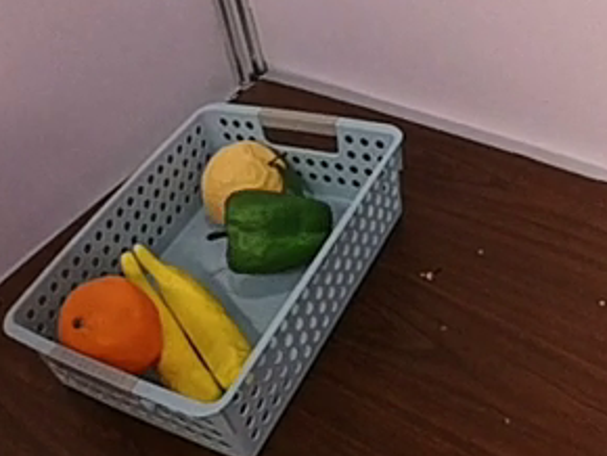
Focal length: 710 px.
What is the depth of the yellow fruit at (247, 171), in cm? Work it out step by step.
Physical span ≈ 7.1 cm
Endpoints: (204, 194), (276, 157)
Span in the image = √((276 - 204)² + (194 - 157)²) = 81 px
Depth = focal length × physical span / span in the image = 710 × 7.1 / 81 = 62.2 cm
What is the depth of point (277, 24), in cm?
81.2
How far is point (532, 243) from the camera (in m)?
0.58
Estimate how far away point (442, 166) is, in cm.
67.2
